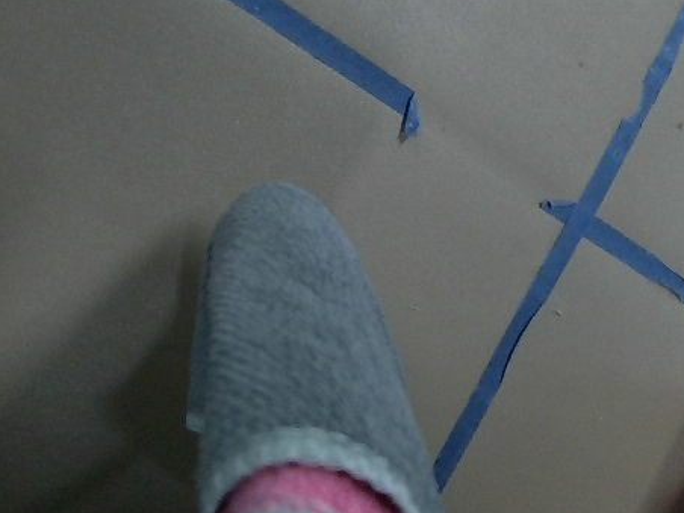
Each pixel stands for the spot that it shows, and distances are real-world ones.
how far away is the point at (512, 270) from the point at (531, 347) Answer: 1.3 inches
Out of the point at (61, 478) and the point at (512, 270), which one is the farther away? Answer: the point at (512, 270)
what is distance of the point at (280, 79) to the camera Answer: 9.5 inches
